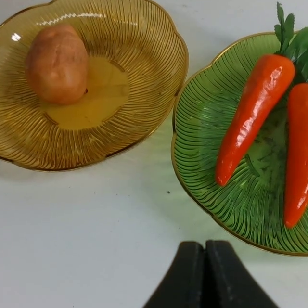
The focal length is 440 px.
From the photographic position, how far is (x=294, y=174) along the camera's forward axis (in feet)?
1.315

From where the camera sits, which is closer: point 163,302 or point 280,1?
point 163,302

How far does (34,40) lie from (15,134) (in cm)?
10.8

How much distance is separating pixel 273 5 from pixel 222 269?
53.7 cm

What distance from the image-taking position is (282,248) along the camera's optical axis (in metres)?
0.367

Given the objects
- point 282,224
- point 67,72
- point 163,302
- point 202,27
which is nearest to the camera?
point 163,302

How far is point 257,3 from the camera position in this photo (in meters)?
0.571

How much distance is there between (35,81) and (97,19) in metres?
0.125

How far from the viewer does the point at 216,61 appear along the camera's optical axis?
0.472 meters

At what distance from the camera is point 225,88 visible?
0.482 meters

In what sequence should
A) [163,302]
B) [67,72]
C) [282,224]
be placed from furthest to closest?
[67,72] → [282,224] → [163,302]

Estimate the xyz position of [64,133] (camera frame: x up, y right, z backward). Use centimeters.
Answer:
(2.3, -9.9, -49.6)

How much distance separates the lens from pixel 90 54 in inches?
21.60

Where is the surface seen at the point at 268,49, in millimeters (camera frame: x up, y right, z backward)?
(120, 130, -492)

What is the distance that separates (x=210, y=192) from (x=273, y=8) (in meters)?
0.283

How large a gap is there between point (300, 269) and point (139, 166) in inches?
7.55

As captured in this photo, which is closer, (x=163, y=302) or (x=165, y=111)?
(x=163, y=302)

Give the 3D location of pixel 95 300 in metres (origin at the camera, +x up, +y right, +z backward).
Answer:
(-0.133, -0.052, -0.398)

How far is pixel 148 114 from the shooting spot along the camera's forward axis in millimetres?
484

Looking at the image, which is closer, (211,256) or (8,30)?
(211,256)

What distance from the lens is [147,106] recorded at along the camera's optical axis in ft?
1.608

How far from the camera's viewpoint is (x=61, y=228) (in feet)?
1.455

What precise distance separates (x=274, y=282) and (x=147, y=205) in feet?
0.470
